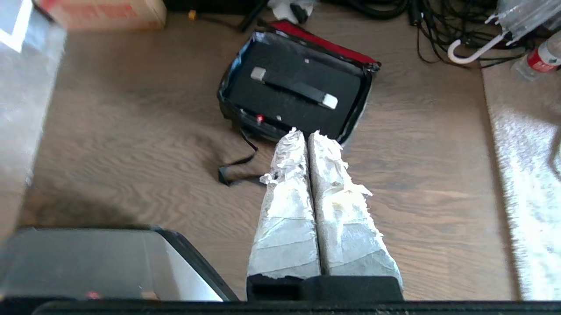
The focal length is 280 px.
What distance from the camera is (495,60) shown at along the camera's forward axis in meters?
0.751

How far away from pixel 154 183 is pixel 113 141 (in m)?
0.172

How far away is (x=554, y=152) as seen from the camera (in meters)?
0.704

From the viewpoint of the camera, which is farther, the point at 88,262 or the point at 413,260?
the point at 413,260

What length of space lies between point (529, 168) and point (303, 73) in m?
0.615

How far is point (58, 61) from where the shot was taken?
32.66 inches

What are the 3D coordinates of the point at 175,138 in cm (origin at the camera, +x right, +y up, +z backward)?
(-27.9, 5.5, -75.1)

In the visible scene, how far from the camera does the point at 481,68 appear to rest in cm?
75.2

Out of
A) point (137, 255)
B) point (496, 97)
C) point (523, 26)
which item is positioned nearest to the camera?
point (137, 255)

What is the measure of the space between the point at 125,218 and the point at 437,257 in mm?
761

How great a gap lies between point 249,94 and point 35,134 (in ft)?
2.087

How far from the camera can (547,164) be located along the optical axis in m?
0.696

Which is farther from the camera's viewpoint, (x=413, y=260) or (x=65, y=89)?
(x=65, y=89)

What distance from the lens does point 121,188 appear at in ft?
2.380

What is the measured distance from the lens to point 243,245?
674 mm

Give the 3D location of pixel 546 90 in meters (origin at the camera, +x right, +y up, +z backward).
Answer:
(0.701, 0.181, -0.730)

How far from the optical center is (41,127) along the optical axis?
780 millimetres

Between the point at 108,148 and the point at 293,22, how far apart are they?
0.627 m

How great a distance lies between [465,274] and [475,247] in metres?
0.068

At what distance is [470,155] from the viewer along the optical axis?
0.700 metres

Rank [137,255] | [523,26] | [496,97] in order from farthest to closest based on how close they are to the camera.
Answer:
[496,97] > [523,26] > [137,255]

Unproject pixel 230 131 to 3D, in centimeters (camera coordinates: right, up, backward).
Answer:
(-13.2, 7.4, -74.7)

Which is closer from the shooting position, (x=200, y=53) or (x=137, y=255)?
(x=137, y=255)
